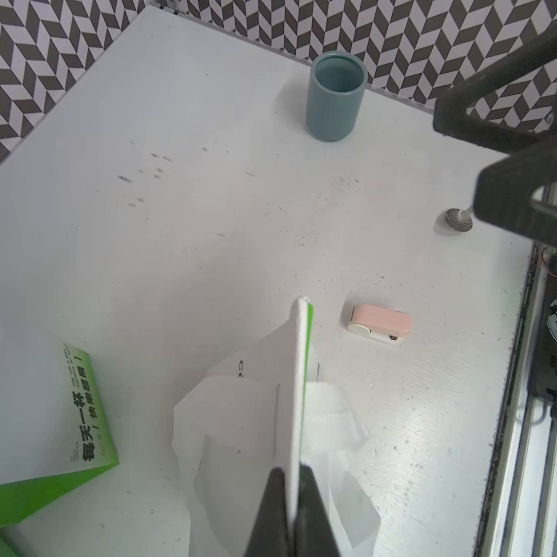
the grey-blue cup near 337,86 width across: 7.1 cm.
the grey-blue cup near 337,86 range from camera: 43.3 cm.
